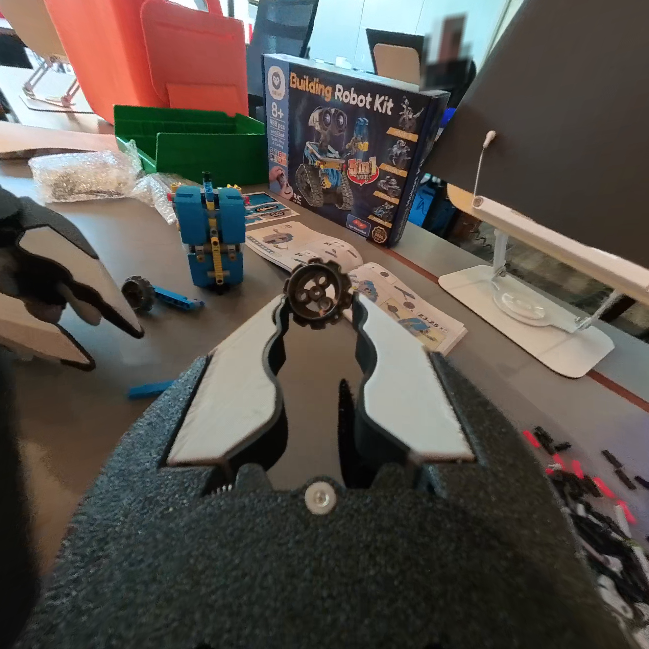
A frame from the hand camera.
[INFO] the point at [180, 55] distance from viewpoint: 57 cm
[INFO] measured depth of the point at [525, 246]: 252 cm
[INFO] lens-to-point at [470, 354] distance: 34 cm
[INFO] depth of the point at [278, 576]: 4 cm
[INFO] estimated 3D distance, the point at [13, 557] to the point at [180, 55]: 82 cm
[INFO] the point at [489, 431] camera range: 7 cm
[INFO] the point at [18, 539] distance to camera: 15 cm
